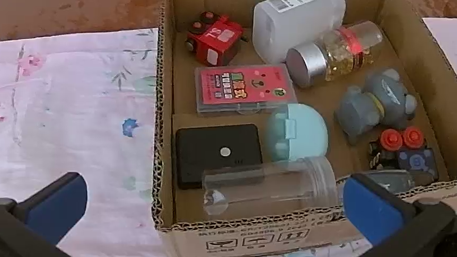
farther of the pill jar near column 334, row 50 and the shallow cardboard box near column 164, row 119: the pill jar
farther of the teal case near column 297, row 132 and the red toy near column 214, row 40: the red toy
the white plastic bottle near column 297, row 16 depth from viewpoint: 35 centimetres
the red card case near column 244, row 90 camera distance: 35 centimetres
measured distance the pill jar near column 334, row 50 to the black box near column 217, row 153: 14 centimetres
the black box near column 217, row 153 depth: 31 centimetres
